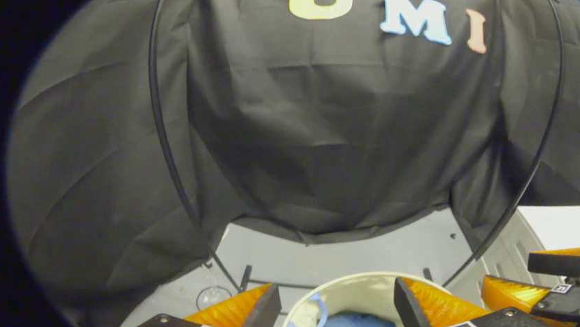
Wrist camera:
1. Checking: how far is the surface at (x=176, y=43) from the surface at (x=299, y=17) in mm?
566 millimetres
2. How far do you reckon the surface at (x=385, y=198) is from the surface at (x=507, y=89) in mm?
923 millimetres
3. depth of the surface at (x=507, y=89)
(in mm)
626 millimetres
4. Estimate the distance between the camera and the surface at (x=299, y=17). (in mm)
734 millimetres
5. Between the surface at (x=385, y=198) and the surface at (x=301, y=58), what's closest to the camera?
the surface at (x=301, y=58)
